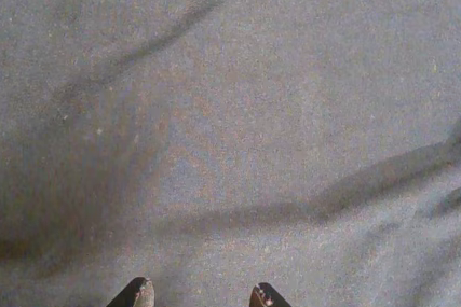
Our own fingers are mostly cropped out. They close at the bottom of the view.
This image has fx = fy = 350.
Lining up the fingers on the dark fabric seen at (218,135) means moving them 0.7 centimeters right and 1.5 centimeters up.
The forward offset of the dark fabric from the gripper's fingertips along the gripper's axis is 8.8 centimeters.
